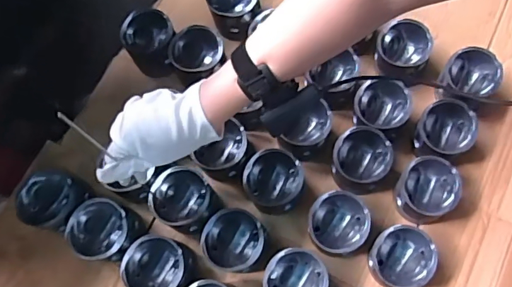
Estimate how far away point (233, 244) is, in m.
0.62
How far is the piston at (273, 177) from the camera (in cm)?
68.1
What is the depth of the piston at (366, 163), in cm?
68.8
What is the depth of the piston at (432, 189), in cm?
67.0
